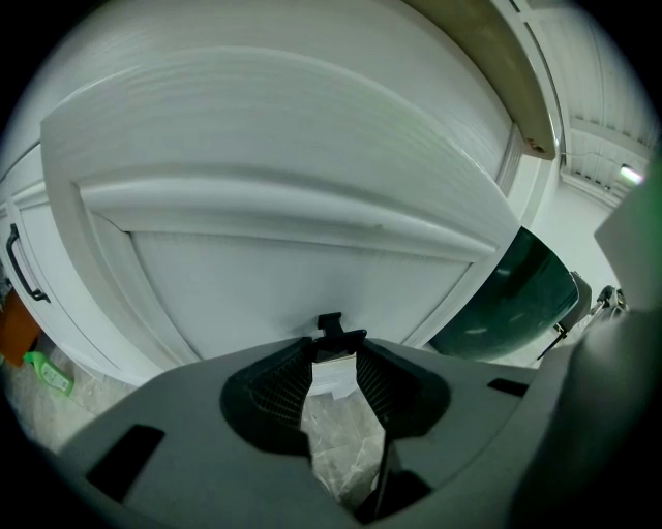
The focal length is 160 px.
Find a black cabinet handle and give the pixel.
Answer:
[21,269]

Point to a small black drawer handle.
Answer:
(330, 324)

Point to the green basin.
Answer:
(512, 300)

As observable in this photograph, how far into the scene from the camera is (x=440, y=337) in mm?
650
